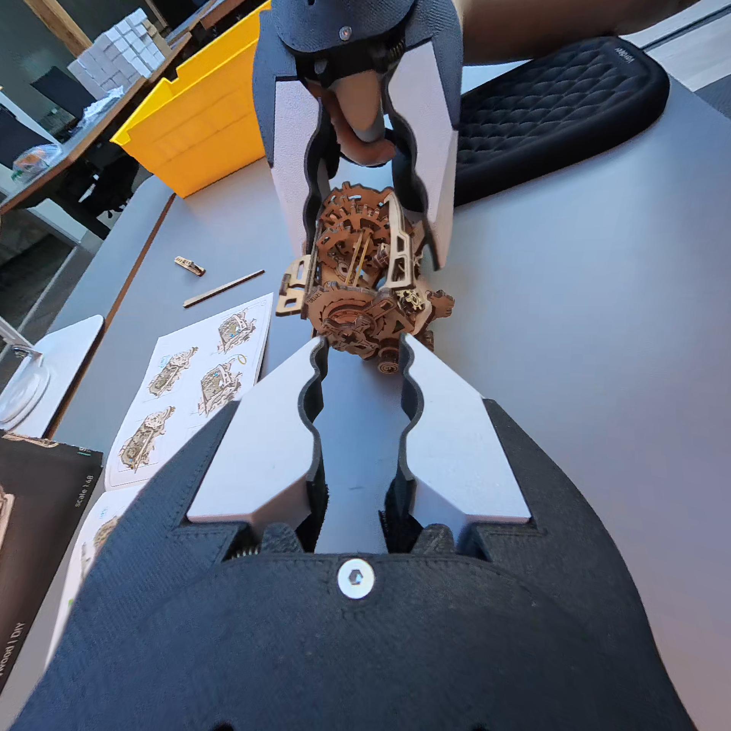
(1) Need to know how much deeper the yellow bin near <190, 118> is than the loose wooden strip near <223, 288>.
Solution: 0.087 meters farther.
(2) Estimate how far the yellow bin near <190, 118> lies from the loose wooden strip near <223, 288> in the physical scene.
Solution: The distance is about 0.270 meters.
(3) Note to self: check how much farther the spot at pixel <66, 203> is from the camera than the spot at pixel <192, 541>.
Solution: by 1.806 meters
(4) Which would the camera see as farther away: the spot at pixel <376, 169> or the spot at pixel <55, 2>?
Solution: It's the spot at pixel <55, 2>.
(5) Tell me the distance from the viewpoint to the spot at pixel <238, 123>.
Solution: Somewhere near 0.405 meters.
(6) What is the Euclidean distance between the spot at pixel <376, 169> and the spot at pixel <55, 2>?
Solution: Around 5.044 meters, point to point.
